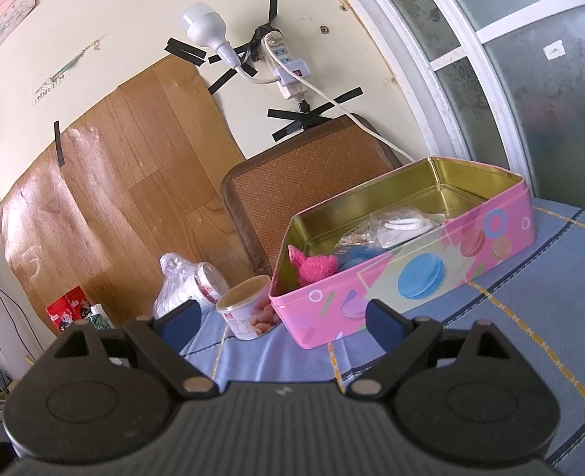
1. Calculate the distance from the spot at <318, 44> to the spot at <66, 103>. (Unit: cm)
Looks like 63.1 centimeters.
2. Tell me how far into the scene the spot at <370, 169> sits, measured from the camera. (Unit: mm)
550 millimeters.
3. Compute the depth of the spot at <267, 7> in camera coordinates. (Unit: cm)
Depth: 49.9 centimeters.
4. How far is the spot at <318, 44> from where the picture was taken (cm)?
I'd say 53.4 centimeters.
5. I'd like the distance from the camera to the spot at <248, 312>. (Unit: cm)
33.9 centimeters or so.
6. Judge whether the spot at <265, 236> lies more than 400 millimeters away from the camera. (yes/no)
yes
